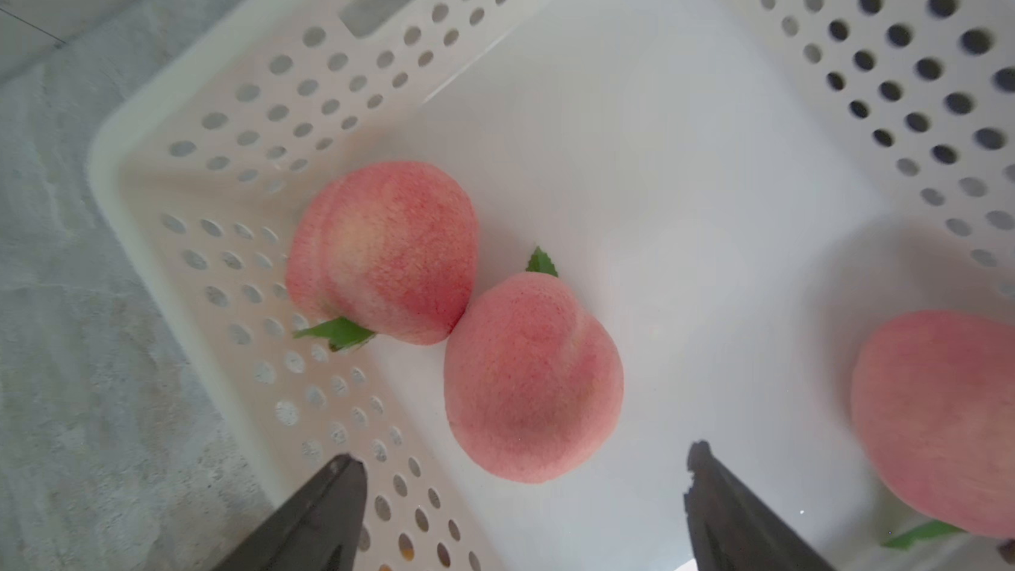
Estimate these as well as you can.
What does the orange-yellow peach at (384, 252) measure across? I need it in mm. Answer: 62
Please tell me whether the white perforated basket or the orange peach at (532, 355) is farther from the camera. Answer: white perforated basket
